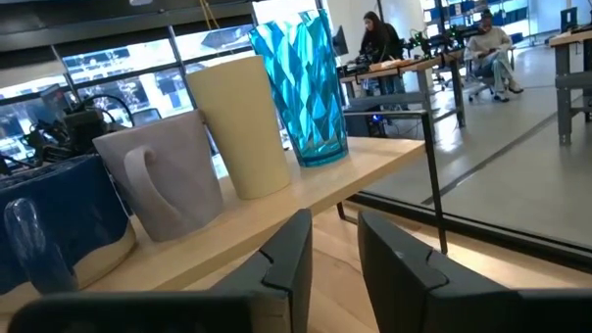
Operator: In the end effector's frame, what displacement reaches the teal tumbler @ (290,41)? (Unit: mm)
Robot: 33 millimeters left / 63 millimeters up / 244 millimeters forward.
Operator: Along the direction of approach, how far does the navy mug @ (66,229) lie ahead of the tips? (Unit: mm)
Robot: 93 millimeters.
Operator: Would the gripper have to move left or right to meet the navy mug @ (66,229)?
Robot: Left.
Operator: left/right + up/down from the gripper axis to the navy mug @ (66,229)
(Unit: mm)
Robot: 181 millimeters left / 60 millimeters down.
